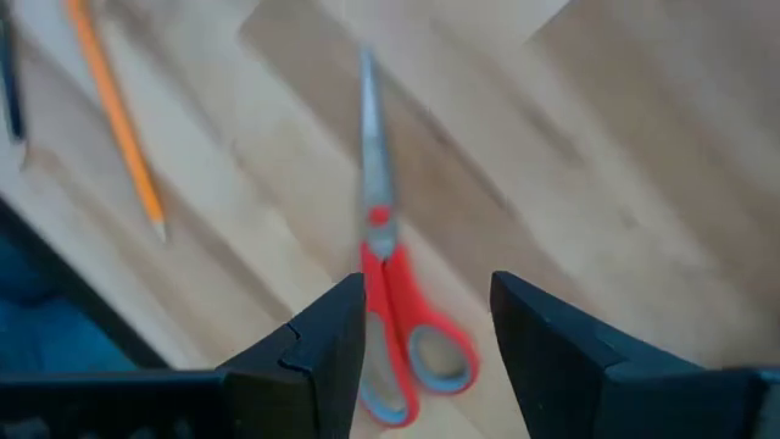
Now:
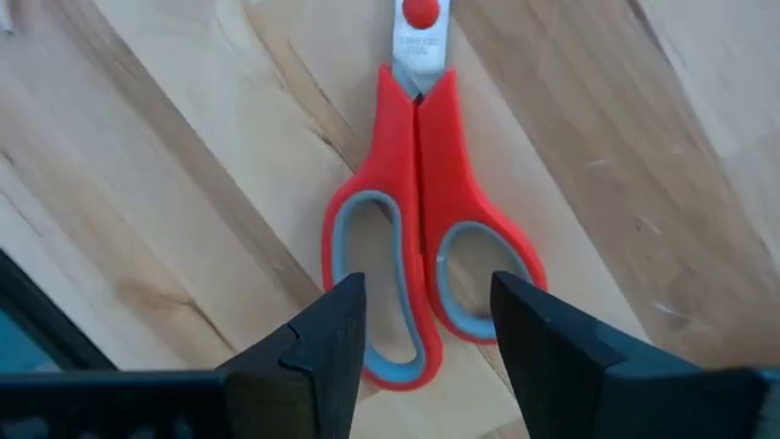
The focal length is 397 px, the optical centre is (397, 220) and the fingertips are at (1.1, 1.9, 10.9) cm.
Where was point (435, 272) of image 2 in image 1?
[408, 354]
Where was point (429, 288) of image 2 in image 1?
[406, 363]
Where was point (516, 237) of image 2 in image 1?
[457, 335]
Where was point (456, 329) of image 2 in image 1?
[428, 388]
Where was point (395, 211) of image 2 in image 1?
[378, 319]
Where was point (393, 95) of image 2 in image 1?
[370, 259]
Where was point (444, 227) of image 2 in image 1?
[410, 327]
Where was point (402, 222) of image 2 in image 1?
[383, 325]
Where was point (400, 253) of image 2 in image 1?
[385, 347]
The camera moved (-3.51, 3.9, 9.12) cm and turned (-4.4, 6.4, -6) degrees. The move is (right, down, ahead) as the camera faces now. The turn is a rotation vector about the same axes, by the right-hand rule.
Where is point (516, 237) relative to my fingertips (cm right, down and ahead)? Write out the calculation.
Same point in image 1: (457, 335)
Lens distortion: small
Corrected for the turn = (457, 335) rotated by (4.4, -6.4, 6) degrees = (401, 305)
Disparity in x = 401 - 516 = -115 px
Pixels from centre = 401 - 397 = 4 px
Depth = (focal length · move right - pixels from centre · move ahead) / disparity = (397 · (-3.51) - 4 · 9.12) / (-115) = (-1393.47 - 36.48) / (-115) = -1429.95 / (-115) = 12.4 cm
Right of the camera = (x - centre x) · depth / focal length = (516 - 397) · 12.4 / 397 = 3.7 cm
Down from the camera = (y - centre y) · depth / focal length = (237 - 220) · 12.4 / 397 = 0.5 cm
Offset = (right, down, depth) - fingertips = (3.7, 0.5, 12.4) - (1.1, 1.9, 10.9) = (2.6, -1.4, 1.5) cm
Is that point where the fingertips would close? no
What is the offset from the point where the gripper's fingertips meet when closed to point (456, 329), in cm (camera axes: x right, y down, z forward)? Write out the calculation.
Same point in image 1: (428, 388)
Lens distortion: small
Corrected for the turn = (428, 388) rotated by (4.4, -6.4, 6) degrees = (368, 353)
Disparity in x = 368 - 456 = -88 px
Pixels from centre = 368 - 397 = -29 px
Depth = (focal length · move right - pixels from centre · move ahead) / disparity = (397 · (-3.51) - (-29) · 9.12) / (-88) = (-1393.47 - (-264.48)) / (-88) = -1128.99 / (-88) = 12.8 cm
Right of the camera = (x - centre x) · depth / focal length = (456 - 397) · 12.8 / 397 = 1.9 cm
Down from the camera = (y - centre y) · depth / focal length = (329 - 220) · 12.8 / 397 = 3.5 cm
Offset = (right, down, depth) - fingertips = (1.9, 3.5, 12.8) - (1.1, 1.9, 10.9) = (0.8, 1.6, 1.9) cm
Is that point where the fingertips would close? no
